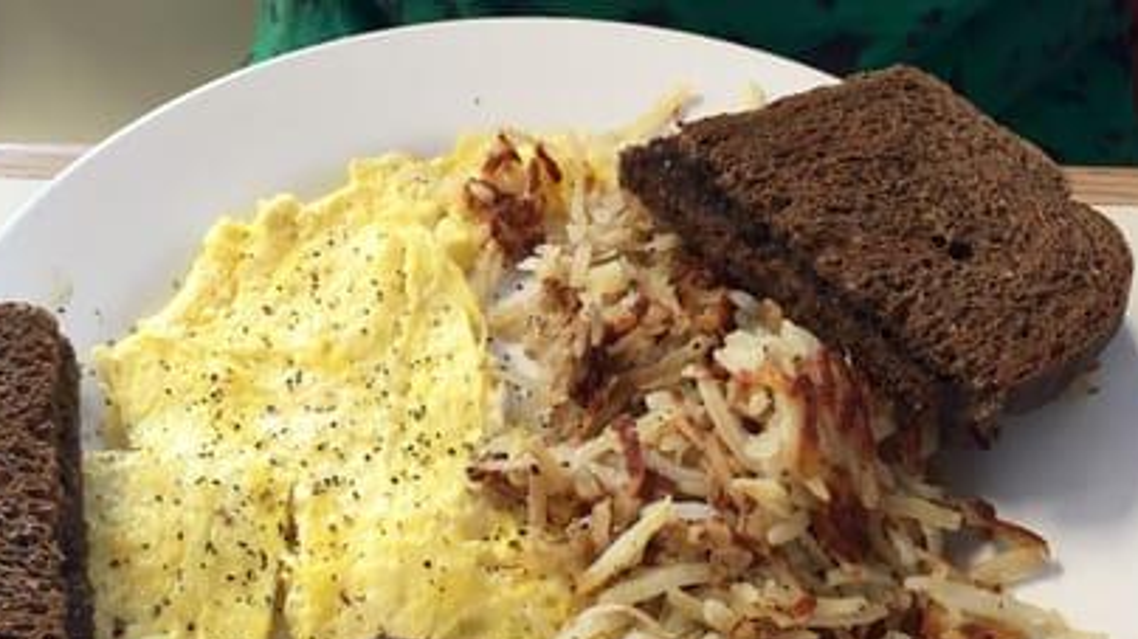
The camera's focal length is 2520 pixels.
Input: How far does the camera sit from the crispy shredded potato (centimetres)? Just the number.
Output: 51.7
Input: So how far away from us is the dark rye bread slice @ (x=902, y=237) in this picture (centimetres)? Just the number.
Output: 54.4
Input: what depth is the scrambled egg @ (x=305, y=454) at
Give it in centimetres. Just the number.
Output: 53.5
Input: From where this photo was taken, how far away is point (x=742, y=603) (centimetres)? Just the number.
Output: 50.7
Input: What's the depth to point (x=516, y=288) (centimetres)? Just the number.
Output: 58.2
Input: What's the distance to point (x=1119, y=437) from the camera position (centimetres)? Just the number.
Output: 52.0
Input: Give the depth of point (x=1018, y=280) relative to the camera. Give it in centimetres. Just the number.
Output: 53.6
